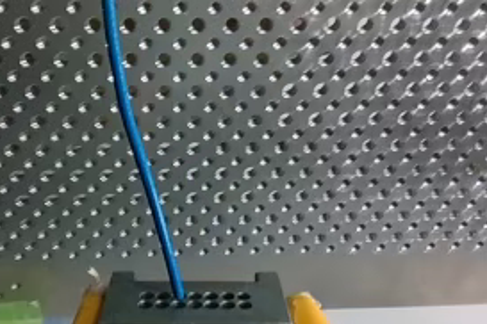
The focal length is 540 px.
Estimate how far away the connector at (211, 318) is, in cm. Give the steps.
True size ≈ 4.1 cm
Endpoints: (99, 318), (288, 318)
Size in the image = 288 − 99 = 189 px
Distance from the camera = focal length × true size / size in the image = 540 × 4.1 / 189 = 11.7 cm
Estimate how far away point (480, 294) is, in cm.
46.7
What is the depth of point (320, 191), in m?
0.391
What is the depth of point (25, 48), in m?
0.318
